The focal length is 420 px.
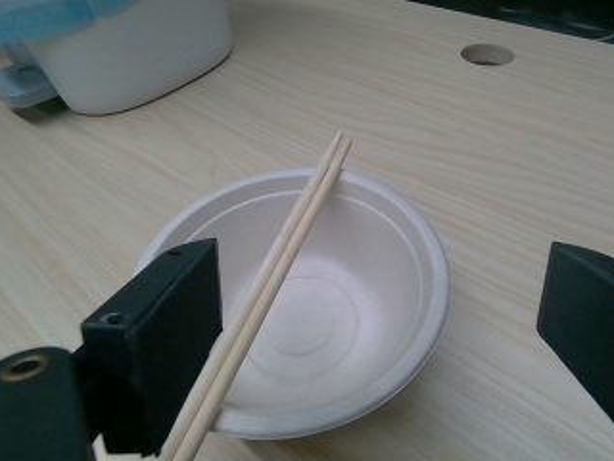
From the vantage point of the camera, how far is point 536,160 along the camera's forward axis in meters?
0.273

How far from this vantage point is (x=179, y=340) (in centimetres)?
8.0

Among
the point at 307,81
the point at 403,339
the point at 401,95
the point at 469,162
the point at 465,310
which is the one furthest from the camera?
the point at 307,81

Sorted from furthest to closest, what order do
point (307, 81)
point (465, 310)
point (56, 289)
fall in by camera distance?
point (307, 81) → point (56, 289) → point (465, 310)

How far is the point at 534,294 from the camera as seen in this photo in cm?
20.2

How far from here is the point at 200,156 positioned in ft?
1.030

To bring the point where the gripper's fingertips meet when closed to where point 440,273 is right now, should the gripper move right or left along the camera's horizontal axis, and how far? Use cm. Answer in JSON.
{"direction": "right", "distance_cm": 3.6}

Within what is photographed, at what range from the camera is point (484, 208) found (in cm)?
24.7

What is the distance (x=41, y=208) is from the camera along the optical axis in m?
0.291

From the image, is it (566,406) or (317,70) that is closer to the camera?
(566,406)

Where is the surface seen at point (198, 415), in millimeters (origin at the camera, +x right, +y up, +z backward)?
(-33, -57, -130)

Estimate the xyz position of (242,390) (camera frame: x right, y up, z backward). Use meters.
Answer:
(-0.028, -0.070, -0.185)

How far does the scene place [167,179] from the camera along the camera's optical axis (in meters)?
0.298

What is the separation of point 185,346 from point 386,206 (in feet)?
0.438

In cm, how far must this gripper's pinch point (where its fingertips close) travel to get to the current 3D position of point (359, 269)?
10.5

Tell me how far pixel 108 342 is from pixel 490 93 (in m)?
0.353

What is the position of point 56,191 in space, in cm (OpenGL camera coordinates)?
(-17.3, 2.7, -30.3)

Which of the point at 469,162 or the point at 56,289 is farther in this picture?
the point at 469,162

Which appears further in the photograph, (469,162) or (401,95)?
(401,95)

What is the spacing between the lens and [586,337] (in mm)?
79

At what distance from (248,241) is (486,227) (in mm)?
136

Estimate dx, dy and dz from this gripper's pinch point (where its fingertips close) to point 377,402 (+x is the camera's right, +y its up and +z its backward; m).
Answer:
(0.005, -0.049, -0.022)

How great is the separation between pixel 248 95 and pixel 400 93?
132 millimetres

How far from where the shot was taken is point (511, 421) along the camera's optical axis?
0.163 metres

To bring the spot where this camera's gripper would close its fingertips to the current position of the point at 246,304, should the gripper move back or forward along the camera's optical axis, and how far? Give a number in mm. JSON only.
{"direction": "forward", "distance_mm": 48}

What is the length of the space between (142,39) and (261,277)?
11.15 inches

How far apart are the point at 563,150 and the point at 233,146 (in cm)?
23.7
